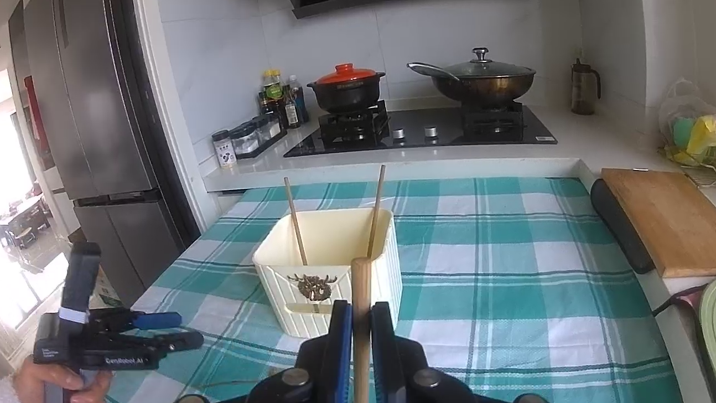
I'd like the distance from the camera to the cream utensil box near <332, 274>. Approximately 0.365 meters.
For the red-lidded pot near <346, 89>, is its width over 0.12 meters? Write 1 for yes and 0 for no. 1
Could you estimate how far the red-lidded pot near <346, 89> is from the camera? Approximately 0.966 meters.
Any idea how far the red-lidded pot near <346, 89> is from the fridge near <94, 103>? Approximately 0.901 meters.
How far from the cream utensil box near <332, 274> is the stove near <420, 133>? Approximately 0.678 meters.
